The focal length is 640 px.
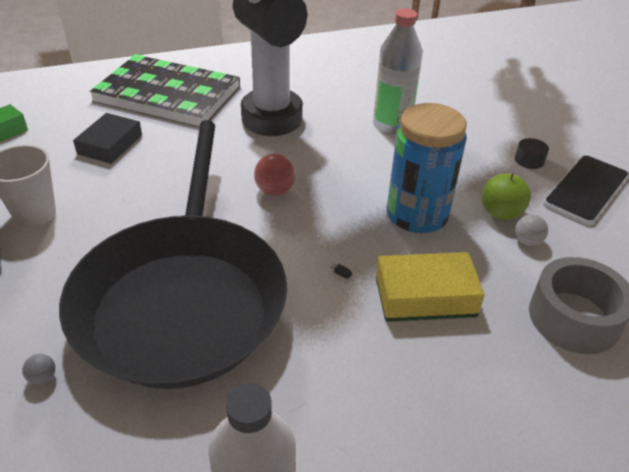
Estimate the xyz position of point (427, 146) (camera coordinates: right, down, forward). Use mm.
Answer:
(129, -103, 735)

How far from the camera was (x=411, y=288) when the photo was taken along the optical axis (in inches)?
27.81

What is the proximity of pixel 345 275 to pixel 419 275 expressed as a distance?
0.091 metres

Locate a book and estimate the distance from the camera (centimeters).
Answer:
[166,89], 103.8 centimeters

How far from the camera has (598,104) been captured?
107.6 cm

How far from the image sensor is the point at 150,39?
2.251 m

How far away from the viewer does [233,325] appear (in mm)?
704

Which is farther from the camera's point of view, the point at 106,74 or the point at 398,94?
the point at 106,74

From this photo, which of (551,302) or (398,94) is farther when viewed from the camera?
(398,94)

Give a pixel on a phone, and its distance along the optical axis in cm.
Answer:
(586, 190), 89.1 cm

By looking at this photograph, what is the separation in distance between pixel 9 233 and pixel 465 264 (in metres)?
0.565

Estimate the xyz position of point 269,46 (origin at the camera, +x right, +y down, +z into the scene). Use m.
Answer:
(-0.063, -0.266, 0.899)

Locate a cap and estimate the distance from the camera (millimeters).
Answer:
[531, 153], 922 millimeters

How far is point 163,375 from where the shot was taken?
65.5 cm

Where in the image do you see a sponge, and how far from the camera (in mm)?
(428, 286), 709 mm

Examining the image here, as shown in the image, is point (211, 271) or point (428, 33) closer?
point (211, 271)

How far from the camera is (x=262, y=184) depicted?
2.776ft

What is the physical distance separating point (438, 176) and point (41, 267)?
19.16 inches

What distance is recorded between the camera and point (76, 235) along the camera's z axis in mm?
809

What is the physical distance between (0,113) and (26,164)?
19.3 centimetres

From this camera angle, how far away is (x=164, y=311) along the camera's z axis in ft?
2.352
